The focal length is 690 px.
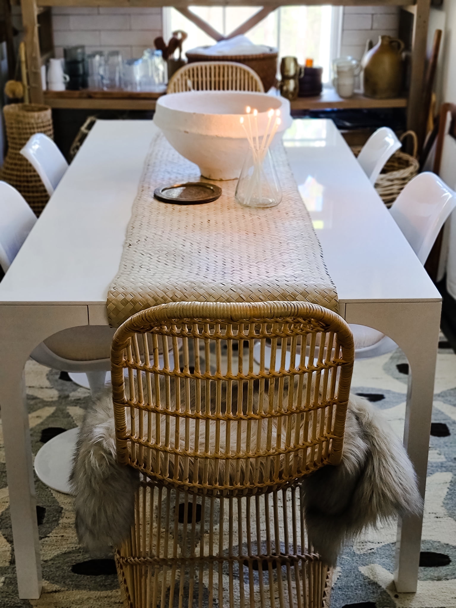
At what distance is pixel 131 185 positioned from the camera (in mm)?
2100

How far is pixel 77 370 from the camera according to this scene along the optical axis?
5.94 feet

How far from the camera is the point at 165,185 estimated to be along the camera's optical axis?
2.05 meters

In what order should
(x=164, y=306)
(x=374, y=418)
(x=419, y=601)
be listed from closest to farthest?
(x=164, y=306)
(x=374, y=418)
(x=419, y=601)

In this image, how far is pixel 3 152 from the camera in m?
3.88

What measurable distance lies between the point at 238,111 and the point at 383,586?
1.53m

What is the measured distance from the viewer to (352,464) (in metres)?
1.30

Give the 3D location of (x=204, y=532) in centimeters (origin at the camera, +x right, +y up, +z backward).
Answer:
(-6, -61, -183)

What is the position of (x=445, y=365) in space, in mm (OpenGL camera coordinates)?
(830, -235, -2627)

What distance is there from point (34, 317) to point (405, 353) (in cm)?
77

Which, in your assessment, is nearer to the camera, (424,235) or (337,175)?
(424,235)

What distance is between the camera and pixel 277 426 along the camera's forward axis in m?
1.22

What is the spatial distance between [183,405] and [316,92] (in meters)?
2.69

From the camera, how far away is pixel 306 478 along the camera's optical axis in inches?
52.7

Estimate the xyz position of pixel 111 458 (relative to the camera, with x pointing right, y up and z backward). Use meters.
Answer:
(-0.22, -0.29, -1.29)

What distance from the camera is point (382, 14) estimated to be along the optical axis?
154 inches

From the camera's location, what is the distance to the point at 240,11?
396 cm

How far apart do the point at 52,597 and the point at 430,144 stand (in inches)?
104

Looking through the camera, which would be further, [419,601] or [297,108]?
[297,108]

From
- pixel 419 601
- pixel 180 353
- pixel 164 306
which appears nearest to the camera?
pixel 164 306

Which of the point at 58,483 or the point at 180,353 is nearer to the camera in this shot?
the point at 58,483

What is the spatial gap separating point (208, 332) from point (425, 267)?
2223mm

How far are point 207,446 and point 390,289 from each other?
0.52 meters
